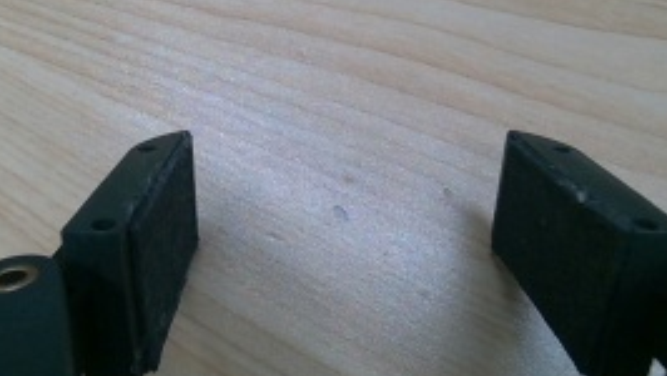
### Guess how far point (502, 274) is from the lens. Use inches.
4.3 in

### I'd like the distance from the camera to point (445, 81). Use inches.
5.1 in

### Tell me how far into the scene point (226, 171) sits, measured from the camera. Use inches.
4.6 in

